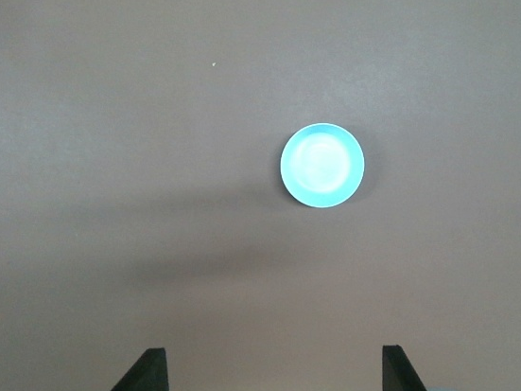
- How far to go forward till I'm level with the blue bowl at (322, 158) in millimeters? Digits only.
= 402
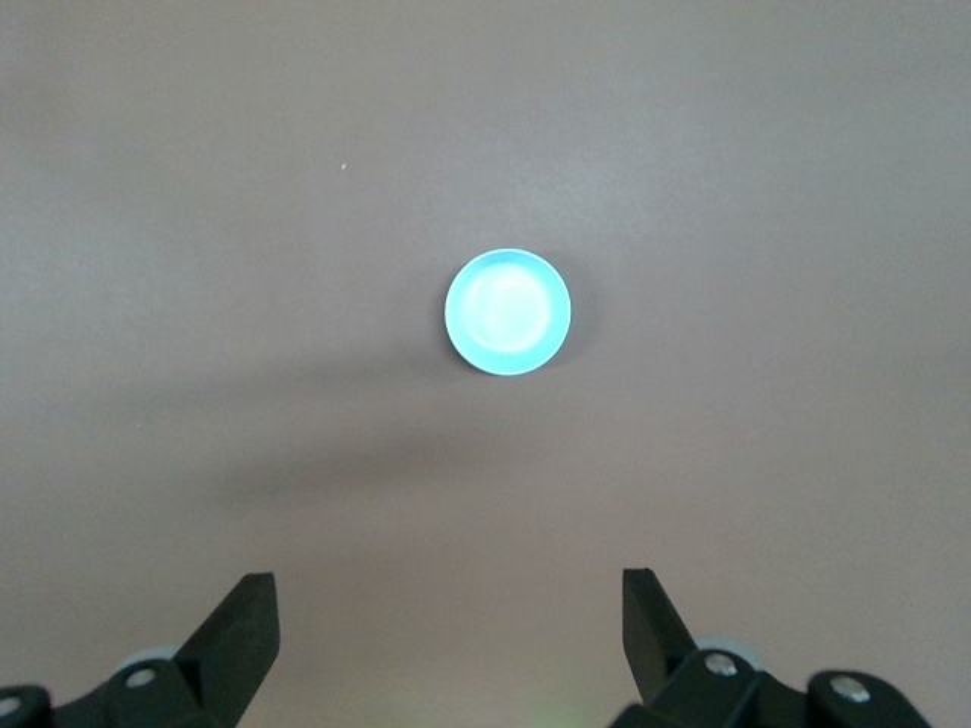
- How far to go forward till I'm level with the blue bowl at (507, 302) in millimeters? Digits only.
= 437
